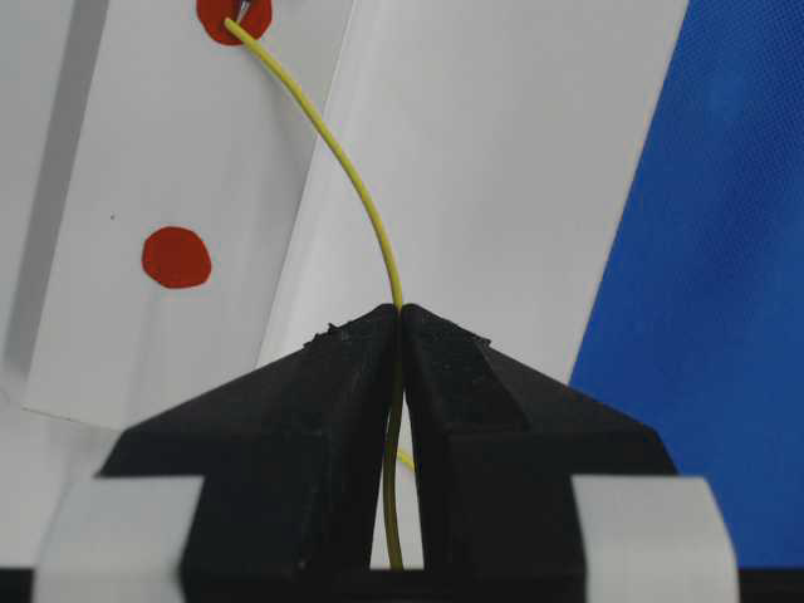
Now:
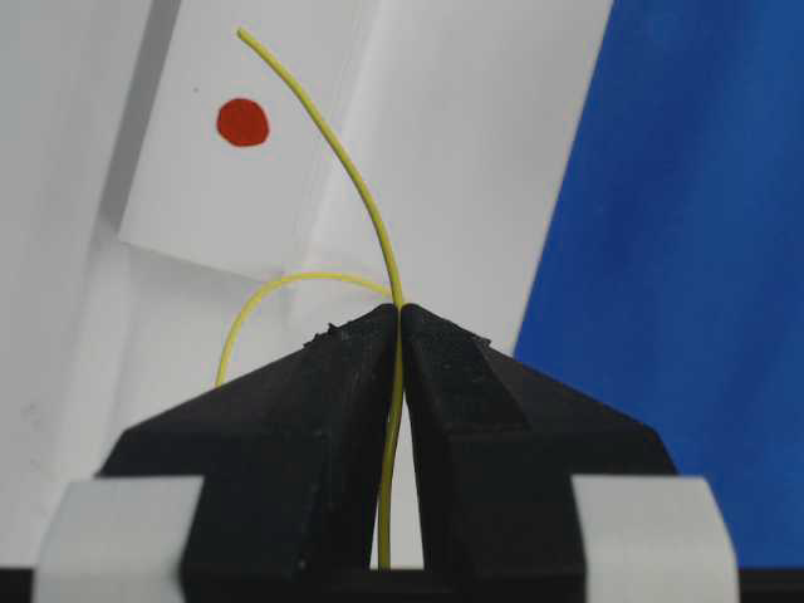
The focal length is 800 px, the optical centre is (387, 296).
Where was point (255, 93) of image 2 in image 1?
[191, 223]
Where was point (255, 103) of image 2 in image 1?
[192, 232]
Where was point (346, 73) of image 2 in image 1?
[311, 185]
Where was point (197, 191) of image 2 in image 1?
[121, 346]
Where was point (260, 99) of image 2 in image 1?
[197, 229]
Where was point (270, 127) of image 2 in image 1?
[211, 264]
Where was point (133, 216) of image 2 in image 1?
[41, 378]
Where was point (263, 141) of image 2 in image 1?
[203, 281]
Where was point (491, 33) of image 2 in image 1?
[503, 118]
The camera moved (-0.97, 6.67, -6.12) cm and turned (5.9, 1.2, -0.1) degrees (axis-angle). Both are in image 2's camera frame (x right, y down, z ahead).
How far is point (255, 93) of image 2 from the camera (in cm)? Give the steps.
In image 1: (191, 223)
Lens distortion: small
Without the rotation = (191, 223) rotated by (-5.9, -1.2, 0.1) degrees = (174, 305)
Shift in y = 305 - 93 = 212 px
Pixels from centre = 305 - 296 = 9 px
Depth = (focal length · move down - pixels from centre · move ahead) / shift = (800 · 6.67 - 9 · (-6.12)) / 212 = (5336 - (-55.08)) / 212 = 5391.08 / 212 = 25.4 cm
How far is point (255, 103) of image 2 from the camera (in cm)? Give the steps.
In image 1: (192, 232)
Lens distortion: small
Without the rotation = (192, 232) rotated by (-5.9, -1.2, 0.1) degrees = (175, 314)
Shift in y = 314 - 103 = 211 px
Pixels from centre = 314 - 296 = 18 px
Depth = (focal length · move down - pixels from centre · move ahead) / shift = (800 · 6.67 - 18 · (-6.12)) / 211 = (5336 - (-110.16)) / 211 = 5446.16 / 211 = 25.8 cm
